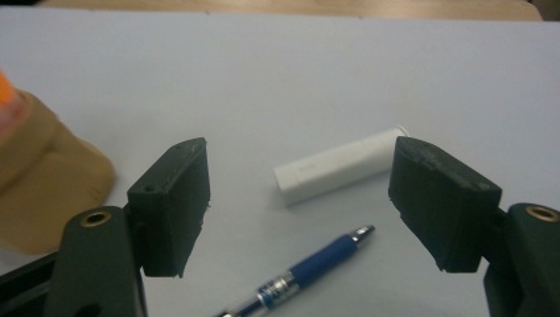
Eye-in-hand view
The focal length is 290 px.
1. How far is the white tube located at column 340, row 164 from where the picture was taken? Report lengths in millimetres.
176 mm
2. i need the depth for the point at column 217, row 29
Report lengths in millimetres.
353 mm
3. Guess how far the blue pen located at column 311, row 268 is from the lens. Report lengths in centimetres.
14.9 cm
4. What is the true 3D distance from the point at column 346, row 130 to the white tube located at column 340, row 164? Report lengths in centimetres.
5.5 cm
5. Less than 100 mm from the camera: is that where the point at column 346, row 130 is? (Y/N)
N
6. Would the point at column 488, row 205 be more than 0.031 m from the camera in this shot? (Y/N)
Y
